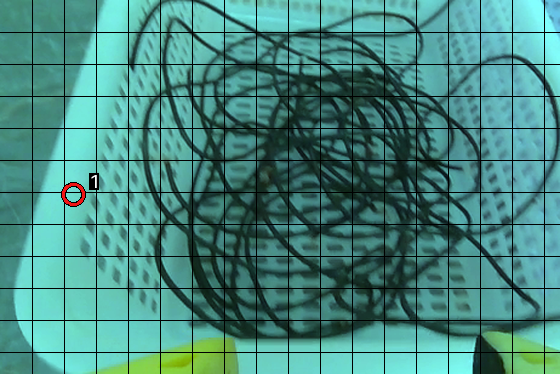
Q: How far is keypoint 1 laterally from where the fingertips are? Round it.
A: 0.11m left.
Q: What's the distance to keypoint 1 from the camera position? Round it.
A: Around 0.19m.
